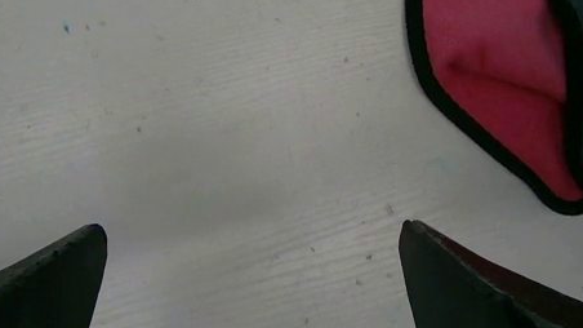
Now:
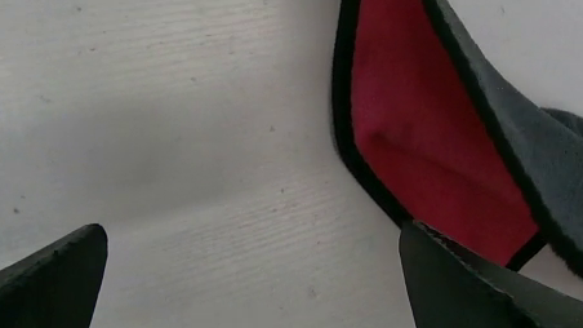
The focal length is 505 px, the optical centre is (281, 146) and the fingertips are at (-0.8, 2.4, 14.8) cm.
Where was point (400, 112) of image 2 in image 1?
[476, 34]
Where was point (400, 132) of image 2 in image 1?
[477, 56]
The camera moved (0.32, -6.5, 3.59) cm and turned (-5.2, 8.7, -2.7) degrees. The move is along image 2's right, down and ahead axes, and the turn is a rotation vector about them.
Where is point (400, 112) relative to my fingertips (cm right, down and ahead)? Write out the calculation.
Match in image 1: (476, 34)
Lens distortion: small
Corrected for the turn = (476, 34) rotated by (5.2, -8.7, 2.7) degrees = (401, -1)
Shift in y = -1 - 112 = -113 px
Pixels from centre = -1 - 146 = -147 px
Depth = (focal length × move down - pixels from centre × move ahead) / shift = (505 × (-6.5) - (-147) × 3.59) / (-113) = (-3282.5 - (-527.73)) / (-113) = -2754.77 / (-113) = 24.4 cm
Right of the camera = (x - centre x) × depth / focal length = (400 - 281) × 24.4 / 505 = 5.7 cm
Down from the camera = (y - centre y) × depth / focal length = (112 - 146) × 24.4 / 505 = -1.6 cm
From the fingertips = (right, down, depth) - fingertips = (5.7, -1.6, 24.4) - (-0.8, 2.4, 14.8) = (6.5, -4.0, 9.6) cm
Between the fingers? no
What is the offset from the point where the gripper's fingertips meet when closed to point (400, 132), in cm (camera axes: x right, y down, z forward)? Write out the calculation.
Match in image 1: (477, 56)
Lens distortion: small
Corrected for the turn = (477, 56) rotated by (5.2, -8.7, 2.7) degrees = (401, 20)
Shift in y = 20 - 132 = -112 px
Pixels from centre = 20 - 146 = -126 px
Depth = (focal length × move down - pixels from centre × move ahead) / shift = (505 × (-6.5) - (-126) × 3.59) / (-112) = (-3282.5 - (-452.34)) / (-112) = -2830.16 / (-112) = 25.3 cm
Right of the camera = (x - centre x) × depth / focal length = (400 - 281) × 25.3 / 505 = 6.0 cm
Down from the camera = (y - centre y) × depth / focal length = (132 - 146) × 25.3 / 505 = -0.7 cm
From the fingertips = (right, down, depth) - fingertips = (6.0, -0.7, 25.3) - (-0.8, 2.4, 14.8) = (6.8, -3.1, 10.5) cm
Between the fingers? no
